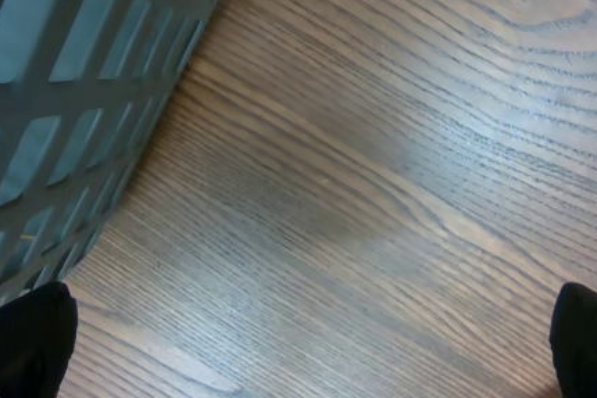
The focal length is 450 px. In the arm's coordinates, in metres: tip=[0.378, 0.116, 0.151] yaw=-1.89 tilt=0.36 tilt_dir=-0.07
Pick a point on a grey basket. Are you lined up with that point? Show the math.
Grey basket: pixel (4, 196)
Where the gripper would land: (332, 180)
Gap right in the picture ≈ -0.084 m
Gap up in the picture ≈ 0.018 m, ignoring height (the point only appears below the landing spot because of the viewpoint)
Picture right, in the arm's axes = (cos(yaw), sin(yaw)) = (cos(-1.89), sin(-1.89)) = (-0.314, -0.949)
Picture up, in the arm's axes = (-sin(yaw), cos(yaw)) = (0.949, -0.314)
Move = gap right × picture right + gap up × picture up = -0.084 × (-0.314, -0.949) + 0.018 × (0.949, -0.314) = (0.043, 0.074) m
Goal = tip + move = (0.378, 0.116) + (0.043, 0.074) = (0.421, 0.190) m
Length of the move = √(0.043² + 0.074²) = 0.086 m
Lined up (within 0.02 m)? 0.086 ≥ 0.02, so no
